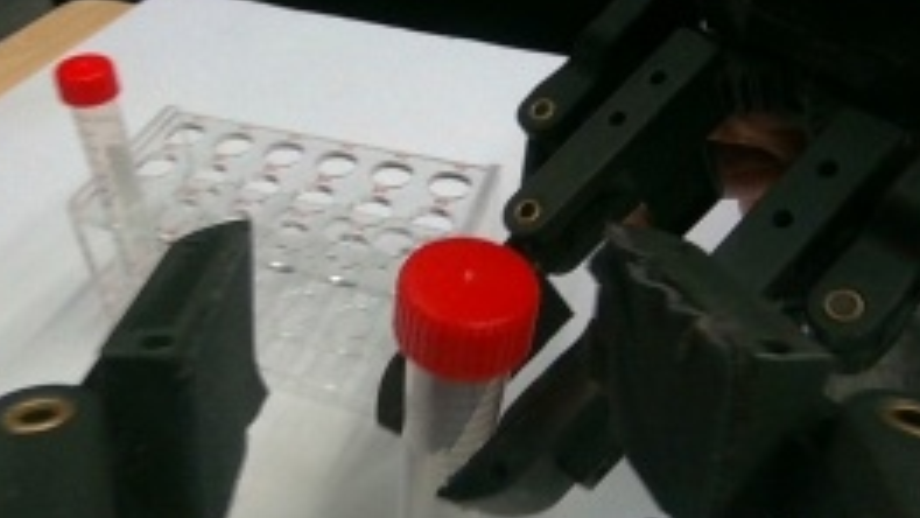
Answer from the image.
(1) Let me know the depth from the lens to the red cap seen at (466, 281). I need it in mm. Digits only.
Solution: 113
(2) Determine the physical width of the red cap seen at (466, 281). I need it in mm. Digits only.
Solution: 20
